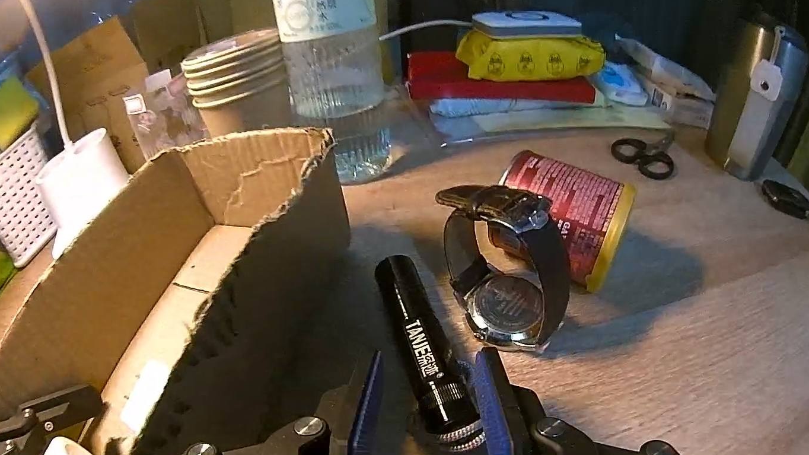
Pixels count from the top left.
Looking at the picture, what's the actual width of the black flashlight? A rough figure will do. 0.02 meters.
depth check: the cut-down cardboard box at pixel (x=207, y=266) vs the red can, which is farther The cut-down cardboard box.
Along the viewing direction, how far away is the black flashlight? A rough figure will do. 0.13 meters.
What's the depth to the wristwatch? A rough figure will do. 0.16 meters.
